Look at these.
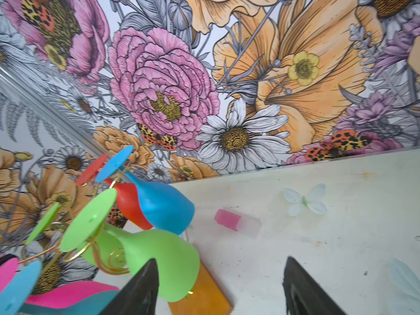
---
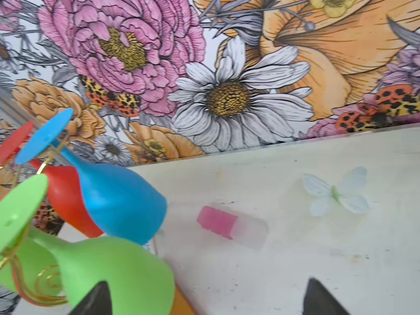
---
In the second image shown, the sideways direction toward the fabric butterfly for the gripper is right.
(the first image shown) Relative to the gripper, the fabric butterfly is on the right.
